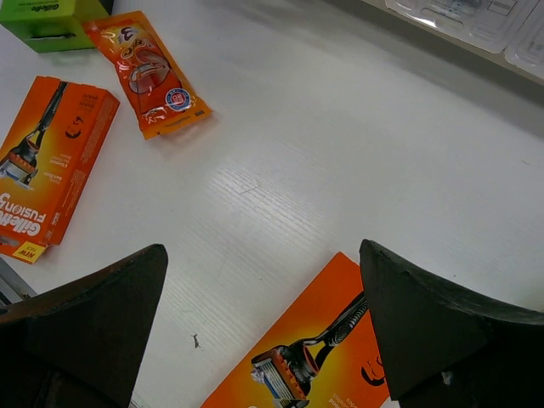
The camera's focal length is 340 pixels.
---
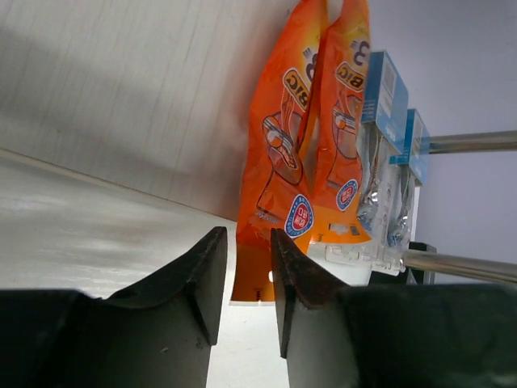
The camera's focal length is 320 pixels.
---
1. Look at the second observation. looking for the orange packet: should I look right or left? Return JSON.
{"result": "right"}
